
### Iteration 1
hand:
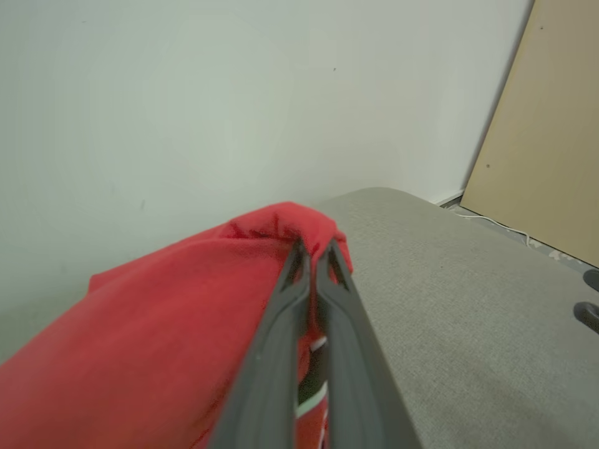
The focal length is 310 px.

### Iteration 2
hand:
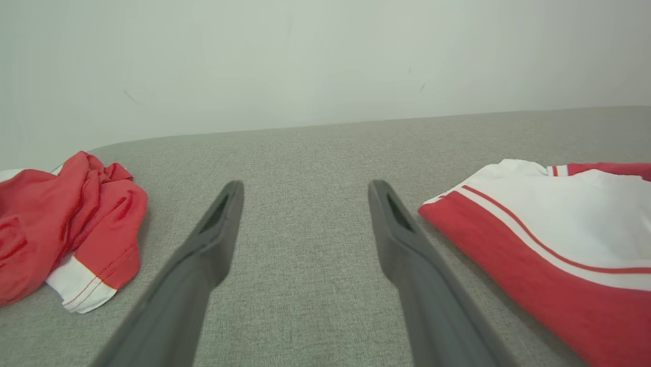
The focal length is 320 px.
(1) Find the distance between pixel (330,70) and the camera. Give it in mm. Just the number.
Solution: 585
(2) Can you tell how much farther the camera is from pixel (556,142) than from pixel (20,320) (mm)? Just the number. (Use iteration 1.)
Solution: 663
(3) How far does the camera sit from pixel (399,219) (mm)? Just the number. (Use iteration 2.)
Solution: 91
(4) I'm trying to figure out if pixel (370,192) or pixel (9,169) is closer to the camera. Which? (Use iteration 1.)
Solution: pixel (9,169)
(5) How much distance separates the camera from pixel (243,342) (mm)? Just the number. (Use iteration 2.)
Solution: 195
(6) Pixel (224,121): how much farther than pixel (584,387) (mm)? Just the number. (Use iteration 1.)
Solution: 223
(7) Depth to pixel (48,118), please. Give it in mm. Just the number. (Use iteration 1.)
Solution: 349
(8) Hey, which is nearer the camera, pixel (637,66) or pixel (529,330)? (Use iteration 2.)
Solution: pixel (529,330)
